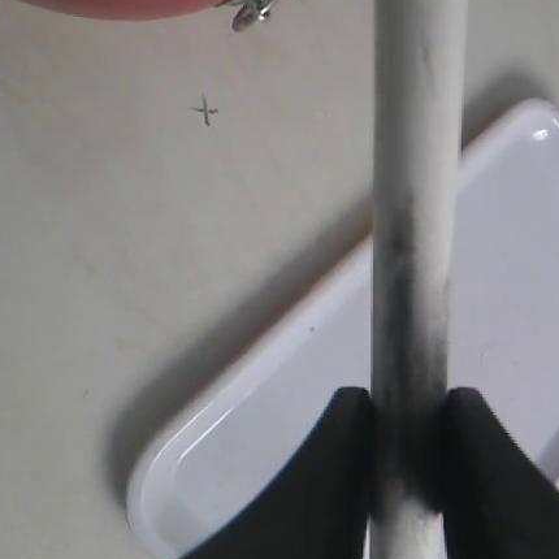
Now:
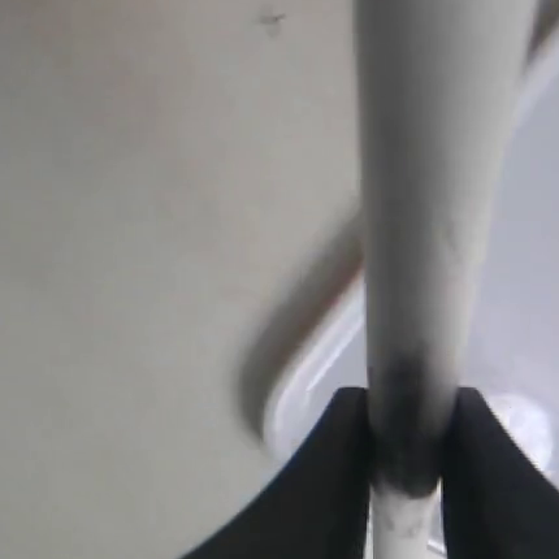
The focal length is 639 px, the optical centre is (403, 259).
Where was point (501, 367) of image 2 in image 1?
hidden
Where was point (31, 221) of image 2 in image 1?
out of view
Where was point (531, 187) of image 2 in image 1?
hidden
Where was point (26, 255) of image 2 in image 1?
out of view
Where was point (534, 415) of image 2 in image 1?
hidden
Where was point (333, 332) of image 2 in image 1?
[215, 405]
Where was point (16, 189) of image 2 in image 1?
out of view
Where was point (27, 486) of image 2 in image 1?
out of view
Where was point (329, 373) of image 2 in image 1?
[202, 448]
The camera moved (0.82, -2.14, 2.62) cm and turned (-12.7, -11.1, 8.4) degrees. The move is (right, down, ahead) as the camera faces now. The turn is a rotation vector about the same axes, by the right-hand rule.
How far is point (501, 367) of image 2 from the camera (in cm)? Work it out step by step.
In image 1: hidden, so can't triangulate
Depth by eye ≈ 28.3 cm
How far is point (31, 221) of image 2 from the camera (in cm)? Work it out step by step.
In image 1: out of view, so can't triangulate
Depth by eye ≈ 18.6 cm
